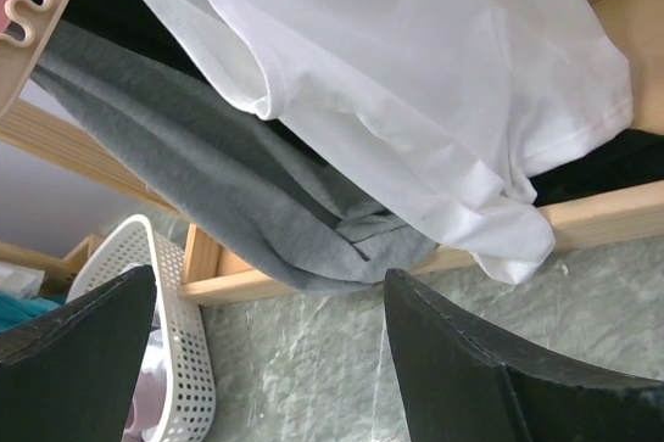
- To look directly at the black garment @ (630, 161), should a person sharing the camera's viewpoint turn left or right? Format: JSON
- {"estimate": "right"}
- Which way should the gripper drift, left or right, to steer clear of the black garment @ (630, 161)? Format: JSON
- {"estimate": "left"}
